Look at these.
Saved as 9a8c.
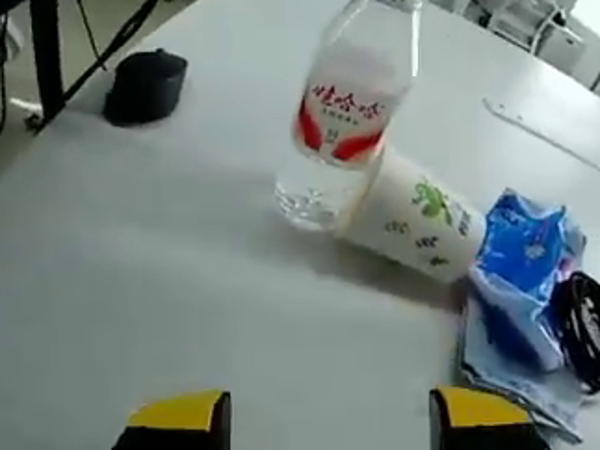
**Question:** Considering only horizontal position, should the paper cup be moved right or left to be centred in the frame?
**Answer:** left

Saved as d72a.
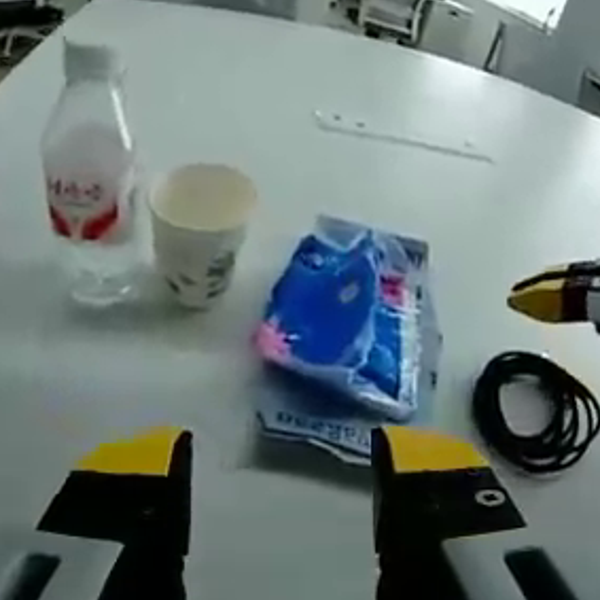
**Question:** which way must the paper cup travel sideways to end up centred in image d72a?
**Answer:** right

